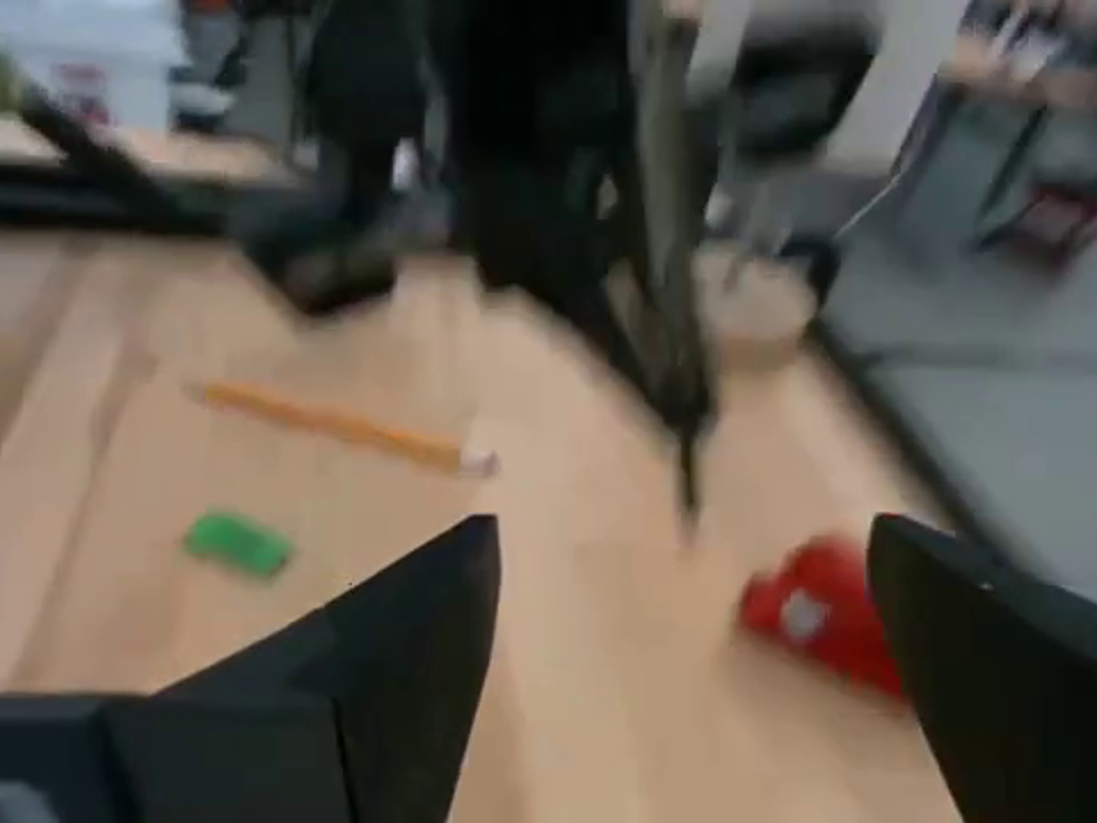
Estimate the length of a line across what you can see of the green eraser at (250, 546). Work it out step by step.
Real span ≈ 5.1 cm
Edges: (192, 526), (287, 559)
Span in pixels = √((287 - 192)² + (559 - 526)²) = 101 px
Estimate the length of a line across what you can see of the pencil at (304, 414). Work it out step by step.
Real span ≈ 18.0 cm
Edges: (202, 386), (495, 467)
Span in pixels = √((495 - 202)² + (467 - 386)²) = 304 px
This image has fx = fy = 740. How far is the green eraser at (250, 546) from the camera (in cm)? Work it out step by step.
Distance from the camera = focal length · real span / span in pixels = 740 · 5.1 / 101 = 37.4 cm
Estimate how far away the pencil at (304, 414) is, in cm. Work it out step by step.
Distance from the camera = focal length · real span / span in pixels = 740 · 18.0 / 304 = 43.8 cm
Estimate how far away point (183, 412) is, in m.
0.42
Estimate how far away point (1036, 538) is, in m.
1.82
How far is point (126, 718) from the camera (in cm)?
3.6
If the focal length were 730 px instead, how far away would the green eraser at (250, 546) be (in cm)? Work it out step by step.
Distance from the camera = focal length · real span / span in pixels = 730 · 5.1 / 101 = 36.9 cm
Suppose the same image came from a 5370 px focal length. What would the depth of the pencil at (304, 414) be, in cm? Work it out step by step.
Distance from the camera = focal length · real span / span in pixels = 5370 · 18.0 / 304 = 318.0 cm
